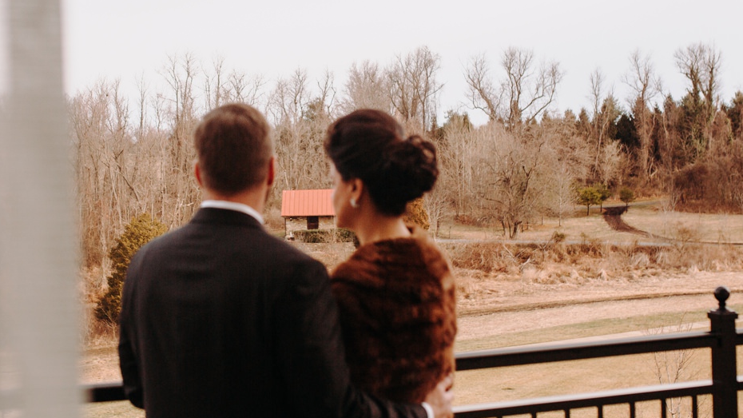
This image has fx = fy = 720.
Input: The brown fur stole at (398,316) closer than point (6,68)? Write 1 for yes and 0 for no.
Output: 0
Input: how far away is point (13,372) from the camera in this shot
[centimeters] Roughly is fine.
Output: About 137 centimeters.
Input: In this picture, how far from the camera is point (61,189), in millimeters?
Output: Estimated at 1389 millimeters.
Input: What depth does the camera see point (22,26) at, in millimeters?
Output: 1382 millimeters, roughly.
